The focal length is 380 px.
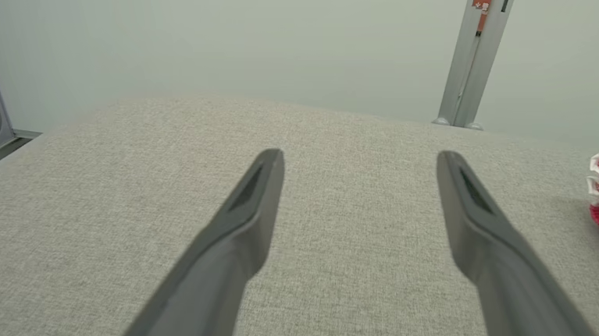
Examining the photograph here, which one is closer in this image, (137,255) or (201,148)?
(137,255)

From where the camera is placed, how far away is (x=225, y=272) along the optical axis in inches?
2.97

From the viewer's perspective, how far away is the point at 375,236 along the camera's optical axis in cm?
27.6

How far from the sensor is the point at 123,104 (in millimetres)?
467

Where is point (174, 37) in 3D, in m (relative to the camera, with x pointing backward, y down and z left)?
(-0.776, -0.264, 0.248)

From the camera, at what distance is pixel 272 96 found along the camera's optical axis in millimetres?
805

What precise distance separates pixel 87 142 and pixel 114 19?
0.50 m

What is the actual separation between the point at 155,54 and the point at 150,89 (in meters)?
0.08

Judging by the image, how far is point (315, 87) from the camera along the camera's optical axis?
780mm

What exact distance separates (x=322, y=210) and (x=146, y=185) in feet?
0.48

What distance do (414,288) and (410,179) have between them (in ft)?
0.39

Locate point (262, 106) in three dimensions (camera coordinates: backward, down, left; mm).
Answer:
(-467, -75, 43)

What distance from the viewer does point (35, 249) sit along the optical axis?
27.0cm

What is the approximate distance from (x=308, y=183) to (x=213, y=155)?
96mm

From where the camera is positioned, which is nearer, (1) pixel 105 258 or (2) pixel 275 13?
(1) pixel 105 258

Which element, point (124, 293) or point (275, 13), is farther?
point (275, 13)

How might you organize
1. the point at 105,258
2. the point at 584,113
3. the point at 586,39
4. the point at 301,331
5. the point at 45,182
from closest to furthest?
the point at 301,331, the point at 105,258, the point at 45,182, the point at 586,39, the point at 584,113

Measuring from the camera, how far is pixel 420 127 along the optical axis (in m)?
0.43

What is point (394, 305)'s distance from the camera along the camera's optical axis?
0.23m

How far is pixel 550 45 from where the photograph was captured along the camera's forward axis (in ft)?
2.12

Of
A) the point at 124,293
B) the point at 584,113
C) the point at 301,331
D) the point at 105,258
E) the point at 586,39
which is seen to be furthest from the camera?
the point at 584,113

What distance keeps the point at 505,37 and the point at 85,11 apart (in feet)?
2.69

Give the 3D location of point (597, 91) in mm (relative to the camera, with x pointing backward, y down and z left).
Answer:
(-672, -149, -585)
